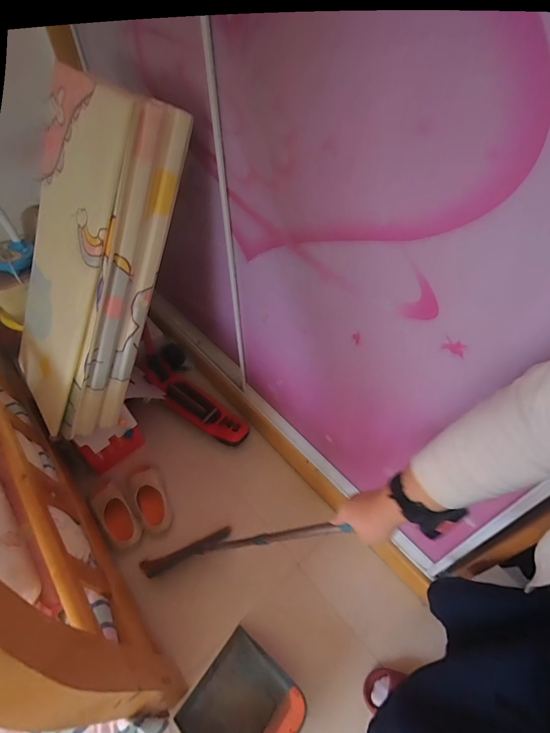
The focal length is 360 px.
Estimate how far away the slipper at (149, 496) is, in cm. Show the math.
Edges: (141, 468), (158, 534)
Real size parallel to the image plane: about 23.4 cm
Size in the image = sqrt((158 - 141)^2 + (534 - 468)^2) = 68 px
Distance from the camera = focal length * real size / size in the image = 360 * 23.4 / 68 = 123.9 cm
